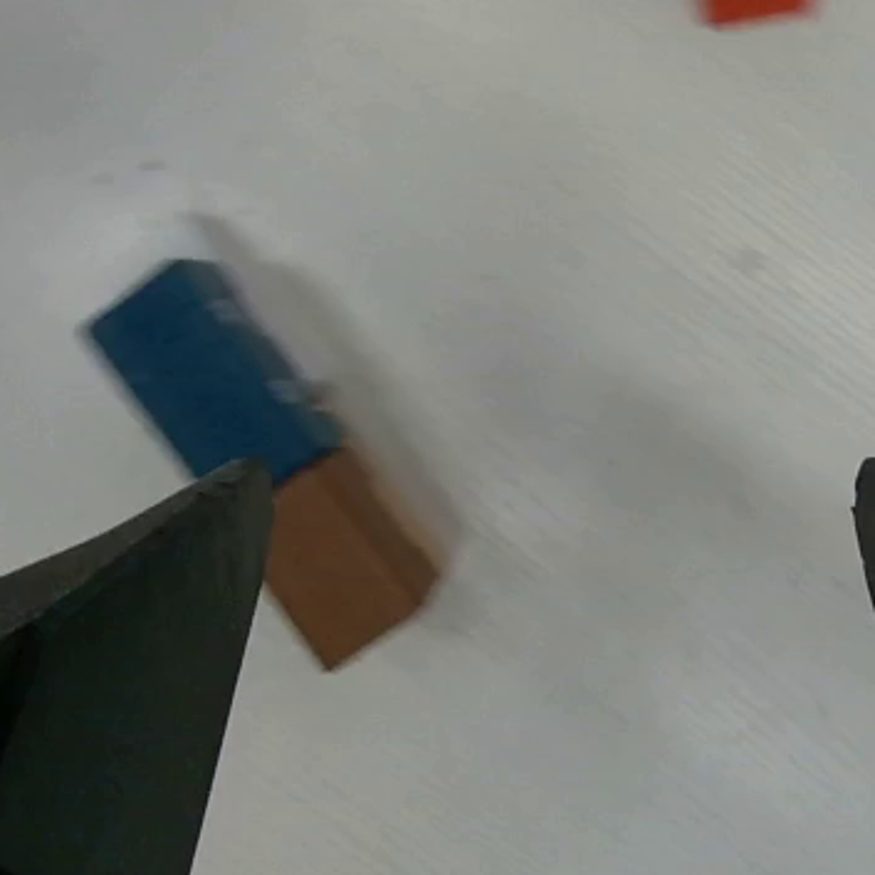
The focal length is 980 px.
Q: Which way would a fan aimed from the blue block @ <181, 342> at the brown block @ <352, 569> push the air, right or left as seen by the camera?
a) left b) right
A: b
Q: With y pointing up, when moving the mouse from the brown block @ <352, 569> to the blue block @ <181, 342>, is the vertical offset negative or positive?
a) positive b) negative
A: a
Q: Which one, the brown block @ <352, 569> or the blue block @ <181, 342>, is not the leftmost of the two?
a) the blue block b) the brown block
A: b
